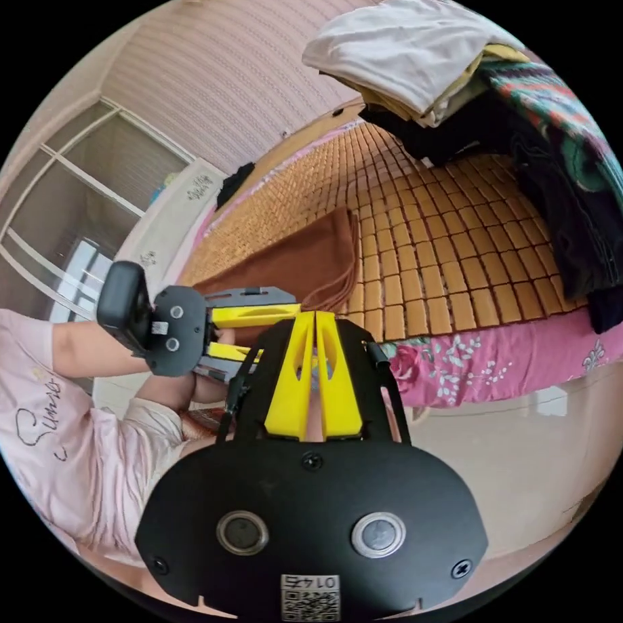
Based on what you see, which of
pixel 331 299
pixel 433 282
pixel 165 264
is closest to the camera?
pixel 433 282

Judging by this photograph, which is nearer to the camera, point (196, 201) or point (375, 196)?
point (375, 196)

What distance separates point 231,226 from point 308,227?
74.1cm

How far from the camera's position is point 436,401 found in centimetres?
17.7

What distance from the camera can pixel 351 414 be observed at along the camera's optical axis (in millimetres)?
61

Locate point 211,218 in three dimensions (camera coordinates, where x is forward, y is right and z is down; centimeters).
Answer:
(156.4, -96.5, -89.8)

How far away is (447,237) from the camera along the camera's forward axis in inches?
7.93

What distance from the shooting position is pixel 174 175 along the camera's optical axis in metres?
1.41

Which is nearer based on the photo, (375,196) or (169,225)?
(375,196)

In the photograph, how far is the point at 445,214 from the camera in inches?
8.34

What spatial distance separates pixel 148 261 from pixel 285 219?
1498mm

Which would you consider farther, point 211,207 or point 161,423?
point 211,207

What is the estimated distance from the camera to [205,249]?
1.09 m

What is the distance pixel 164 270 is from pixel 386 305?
178.4 cm

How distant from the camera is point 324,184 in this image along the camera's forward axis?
46.6 cm

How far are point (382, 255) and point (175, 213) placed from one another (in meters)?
2.00

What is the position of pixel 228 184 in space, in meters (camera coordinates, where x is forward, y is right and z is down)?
(1.549, -0.838, -1.276)

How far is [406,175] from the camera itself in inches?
11.32

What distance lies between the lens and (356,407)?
0.06 m

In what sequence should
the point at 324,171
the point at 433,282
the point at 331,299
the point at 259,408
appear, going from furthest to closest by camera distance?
1. the point at 324,171
2. the point at 331,299
3. the point at 433,282
4. the point at 259,408

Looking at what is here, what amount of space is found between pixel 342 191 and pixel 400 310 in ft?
1.10

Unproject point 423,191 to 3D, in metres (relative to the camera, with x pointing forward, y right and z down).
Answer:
(0.250, 0.189, -0.203)

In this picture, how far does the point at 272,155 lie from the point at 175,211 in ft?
3.42
